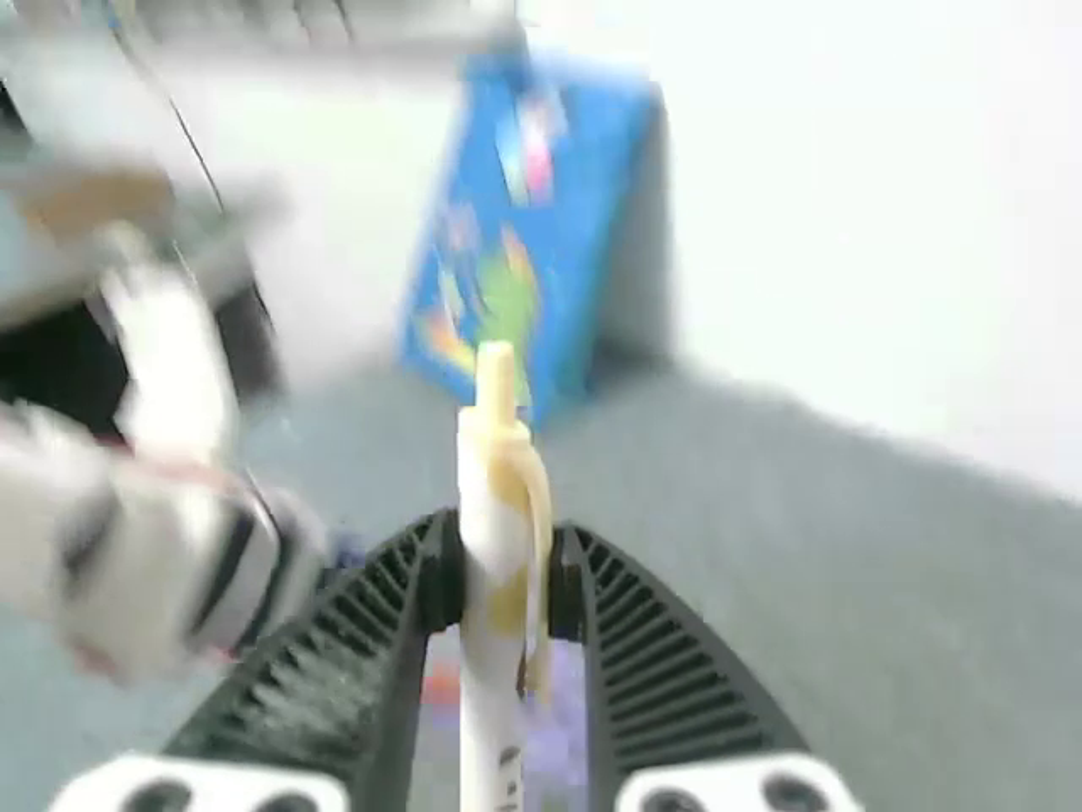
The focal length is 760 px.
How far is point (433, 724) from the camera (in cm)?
40.3
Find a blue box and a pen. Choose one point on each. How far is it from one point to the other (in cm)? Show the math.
Blue box: at (533, 254), depth ≈ 59.7 cm
Pen: at (496, 557), depth ≈ 12.7 cm
Difference in the image plane ≈ 14.5 cm
Depth difference = 59.7 - 12.7 = 47.0 cm
Straight-line distance = √(difference in the image plane² + depth difference²) = √(14.5² + 47.0²) = 49.2 cm
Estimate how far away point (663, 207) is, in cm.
58.4
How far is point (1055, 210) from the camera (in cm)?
41.0
